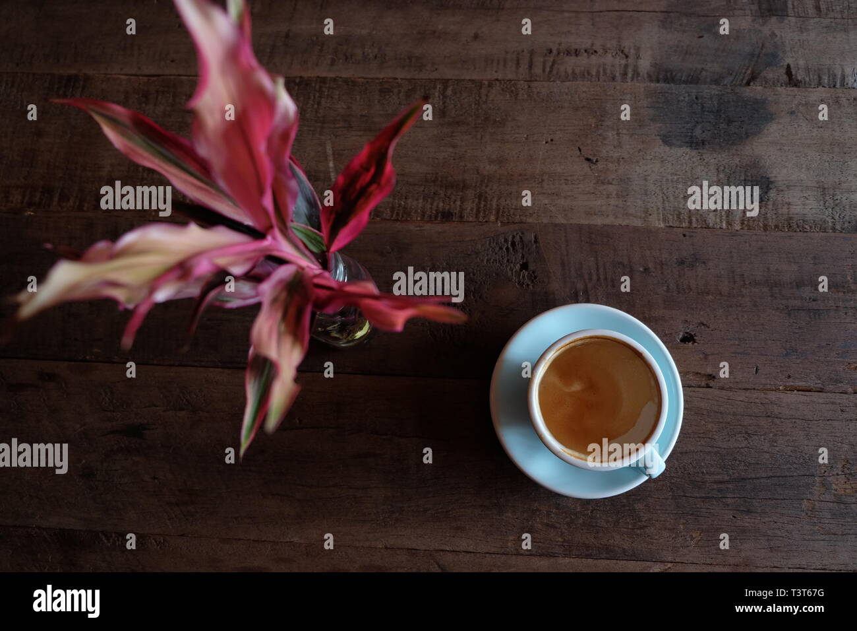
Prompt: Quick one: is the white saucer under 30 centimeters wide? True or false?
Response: true

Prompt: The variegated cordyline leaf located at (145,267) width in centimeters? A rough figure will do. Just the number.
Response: 6

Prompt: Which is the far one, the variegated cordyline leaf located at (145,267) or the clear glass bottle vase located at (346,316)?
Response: clear glass bottle vase

